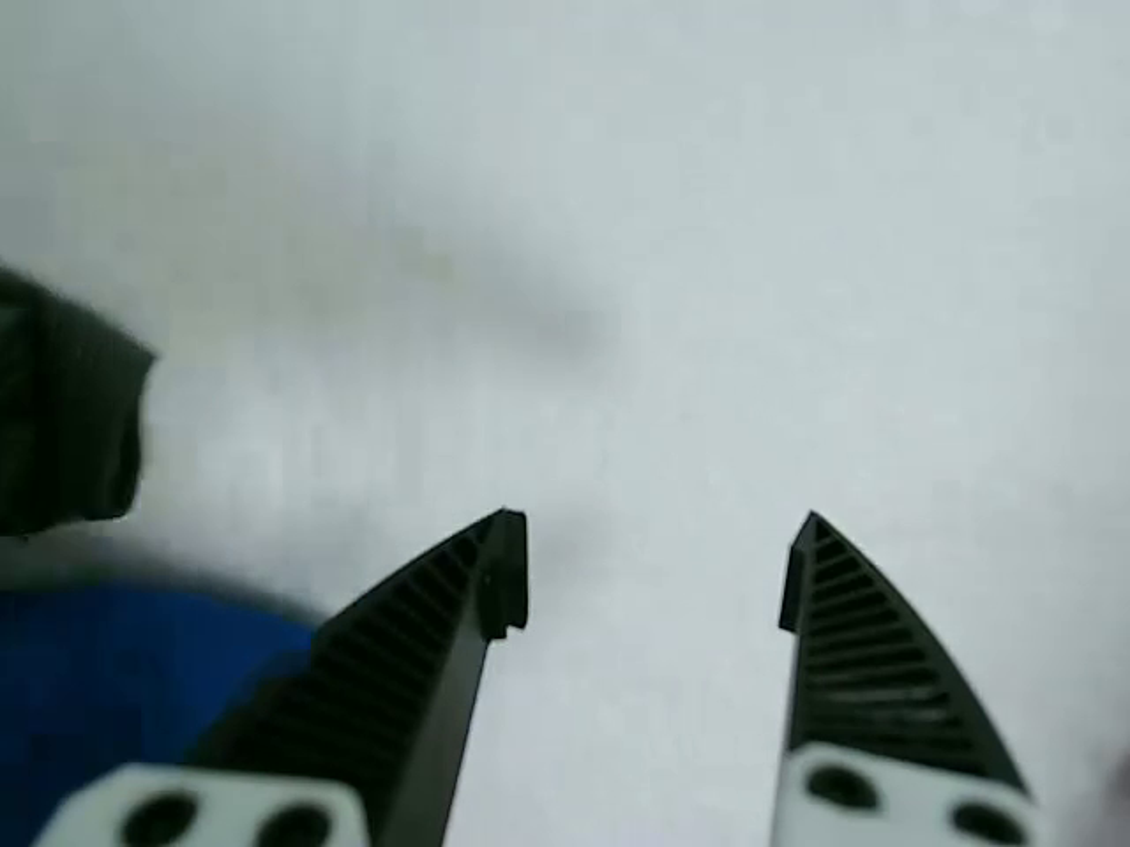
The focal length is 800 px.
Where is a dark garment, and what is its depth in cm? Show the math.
Location: (64, 426)
Endpoints: (78, 304), (78, 521)
Apparent size = 521 - 304 = 217 px
Real size ~ 3.9 cm
Distance from the camera = focal length * real size / apparent size = 800 * 3.9 / 217 = 14.4 cm
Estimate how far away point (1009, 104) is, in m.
0.145
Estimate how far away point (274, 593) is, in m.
0.178
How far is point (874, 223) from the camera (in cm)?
15.1
